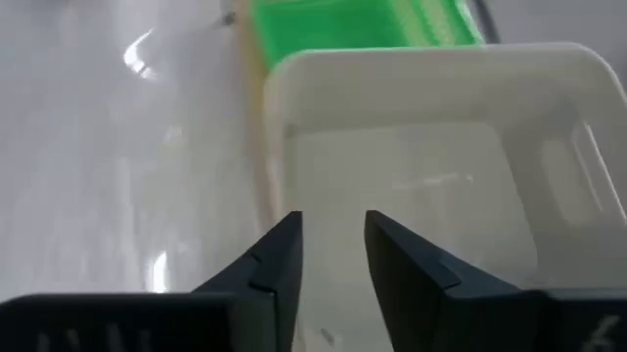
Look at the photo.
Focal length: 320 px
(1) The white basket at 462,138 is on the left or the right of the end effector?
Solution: right
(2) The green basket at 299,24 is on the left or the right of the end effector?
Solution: left
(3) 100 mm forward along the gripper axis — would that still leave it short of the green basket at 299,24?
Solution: yep
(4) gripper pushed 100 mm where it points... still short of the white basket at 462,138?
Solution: yep
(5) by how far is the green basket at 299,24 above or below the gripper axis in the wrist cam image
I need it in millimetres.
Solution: 83 mm up
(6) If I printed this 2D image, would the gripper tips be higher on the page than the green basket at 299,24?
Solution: nope
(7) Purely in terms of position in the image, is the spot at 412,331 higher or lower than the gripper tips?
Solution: lower
